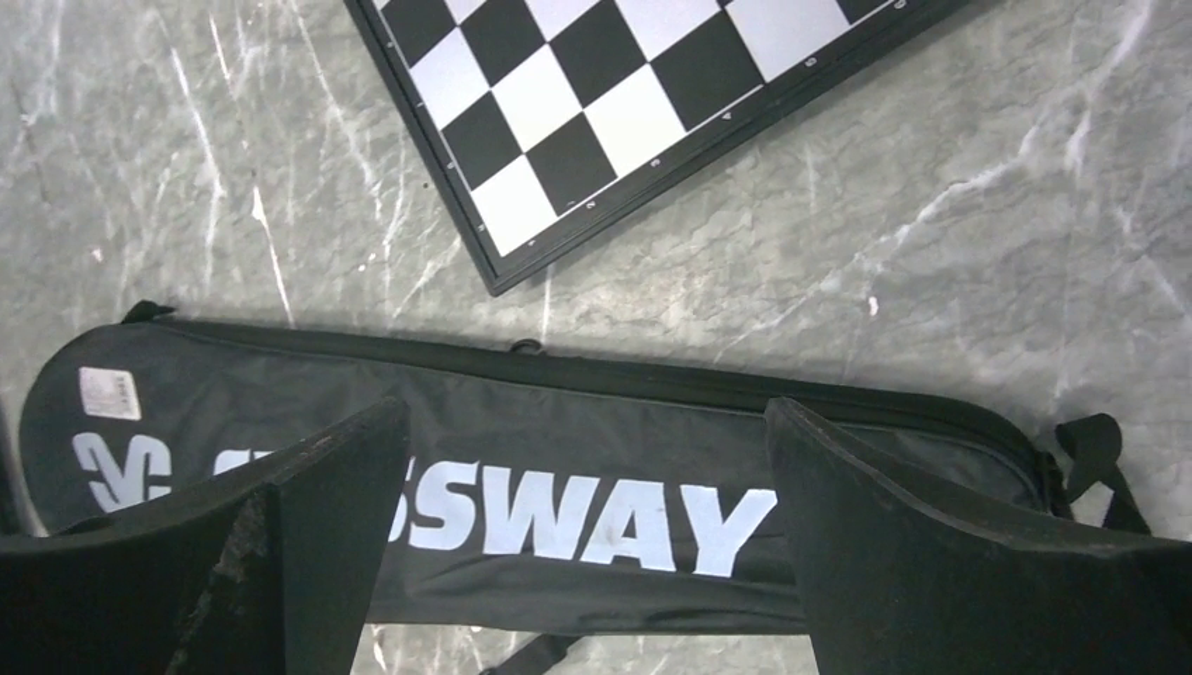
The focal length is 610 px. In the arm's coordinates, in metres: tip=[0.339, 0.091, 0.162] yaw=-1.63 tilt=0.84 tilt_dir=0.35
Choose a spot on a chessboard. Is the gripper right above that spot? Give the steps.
Chessboard: at (572, 99)
Going straight down, the gripper lands at: (726, 341)
Error right in the picture ≈ -0.067 m
Error up in the picture ≈ 0.111 m
Picture right, in the arm's axes = (cos(yaw), sin(yaw)) = (cos(-1.63), sin(-1.63)) = (-0.059, -0.998)
Picture up, in the arm's axes = (-sin(yaw), cos(yaw)) = (0.998, -0.059)
Move = error right × picture right + error up × picture up = -0.067 × (-0.059, -0.998) + 0.111 × (0.998, -0.059) = (0.115, 0.060) m
Goal = tip + move = (0.339, 0.091) + (0.115, 0.060) = (0.454, 0.151) m
Length of the move = √(0.115² + 0.060²) = 0.130 m
Lined up (within 0.02 m)? 0.130 ≥ 0.02, so no
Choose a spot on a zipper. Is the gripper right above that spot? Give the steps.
Zipper: at (676, 386)
Going straight down, the gripper lands at: (726, 341)
Error right in the picture ≈ -0.018 m
Error up in the picture ≈ -0.019 m
Picture right, in the arm's axes = (cos(yaw), sin(yaw)) = (cos(-1.63), sin(-1.63)) = (-0.059, -0.998)
Picture up, in the arm's axes = (-sin(yaw), cos(yaw)) = (0.998, -0.059)
Move = error right × picture right + error up × picture up = -0.018 × (-0.059, -0.998) + (-0.019) × (0.998, -0.059) = (-0.018, 0.019) m
Goal = tip + move = (0.339, 0.091) + (-0.018, 0.019) = (0.321, 0.110) m
Length of the move = √((-0.018)² + 0.019²) = 0.026 m
Lined up (within 0.02 m)? 0.026 ≥ 0.02, so no
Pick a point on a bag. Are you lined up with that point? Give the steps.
Bag: at (589, 523)
Going straight down, the gripper lands at: (726, 341)
Error right in the picture ≈ -0.059 m
Error up in the picture ≈ -0.090 m
Picture right, in the arm's axes = (cos(yaw), sin(yaw)) = (cos(-1.63), sin(-1.63)) = (-0.059, -0.998)
Picture up, in the arm's axes = (-sin(yaw), cos(yaw)) = (0.998, -0.059)
Move = error right × picture right + error up × picture up = -0.059 × (-0.059, -0.998) + (-0.090) × (0.998, -0.059) = (-0.086, 0.064) m
Goal = tip + move = (0.339, 0.091) + (-0.086, 0.064) = (0.253, 0.155) m
Length of the move = √((-0.086)² + 0.064²) = 0.107 m
Lined up (within 0.02 m)? 0.107 ≥ 0.02, so no
